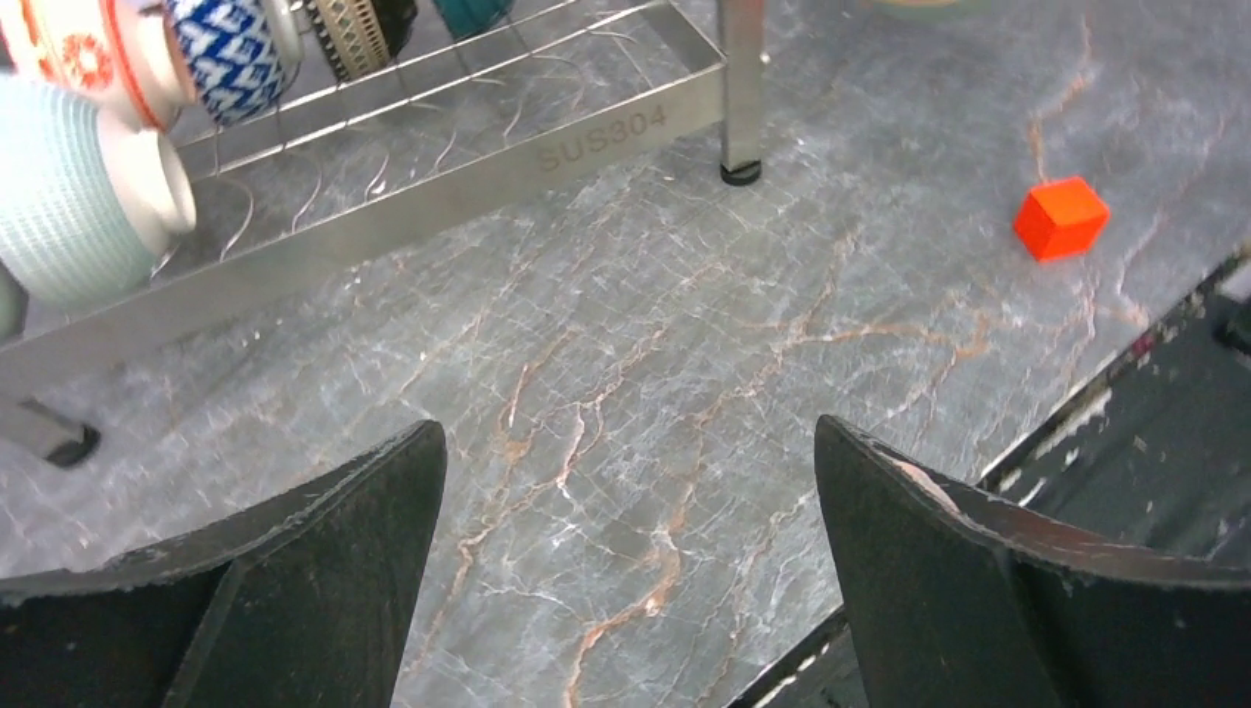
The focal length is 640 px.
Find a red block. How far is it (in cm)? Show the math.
Location: (1061, 220)
Endpoints: (1033, 187), (1086, 250)
Size in pixels = sqrt((1086 - 1033)^2 + (250 - 187)^2) = 82 px
Real size ≈ 3.9 cm
Depth = focal length * real size / size in pixels = 640 * 3.9 / 82 = 30.4 cm
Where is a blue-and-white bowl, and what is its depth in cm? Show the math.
Location: (223, 30)
Endpoints: (188, 66), (273, 37)
Size in pixels = sqrt((273 - 188)^2 + (66 - 37)^2) = 90 px
Real size ≈ 4.7 cm
Depth = focal length * real size / size in pixels = 640 * 4.7 / 90 = 33.4 cm
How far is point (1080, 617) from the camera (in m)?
0.061
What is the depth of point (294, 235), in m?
0.273
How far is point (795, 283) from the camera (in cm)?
31.5
